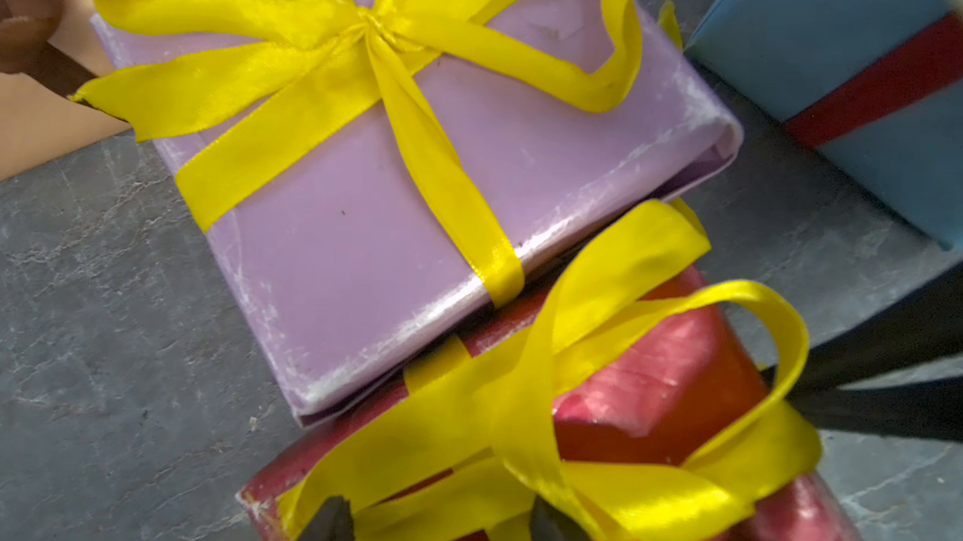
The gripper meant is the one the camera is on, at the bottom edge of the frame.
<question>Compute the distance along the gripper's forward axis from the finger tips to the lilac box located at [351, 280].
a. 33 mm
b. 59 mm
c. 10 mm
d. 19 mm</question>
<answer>a</answer>
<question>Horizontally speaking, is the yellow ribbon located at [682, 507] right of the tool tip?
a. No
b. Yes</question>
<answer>b</answer>
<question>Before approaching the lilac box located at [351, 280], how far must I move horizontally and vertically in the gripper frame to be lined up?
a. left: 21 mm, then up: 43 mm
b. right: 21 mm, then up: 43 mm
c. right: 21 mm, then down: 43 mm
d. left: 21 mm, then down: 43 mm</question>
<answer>a</answer>
